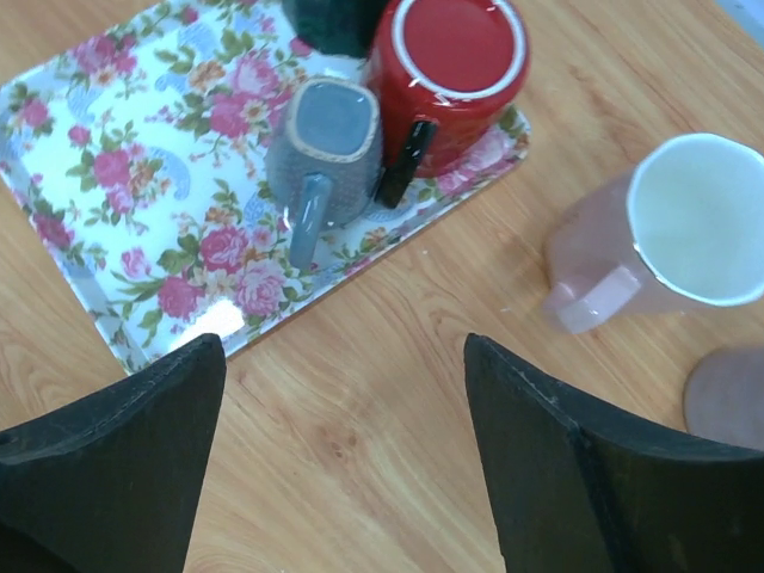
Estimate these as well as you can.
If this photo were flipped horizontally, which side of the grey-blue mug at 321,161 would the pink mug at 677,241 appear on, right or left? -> Left.
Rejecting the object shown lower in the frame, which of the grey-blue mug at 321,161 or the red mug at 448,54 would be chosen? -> The red mug.
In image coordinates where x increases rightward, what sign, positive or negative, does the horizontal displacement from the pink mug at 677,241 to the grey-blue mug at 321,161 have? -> Negative.
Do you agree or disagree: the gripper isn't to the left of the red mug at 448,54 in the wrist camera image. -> Disagree.
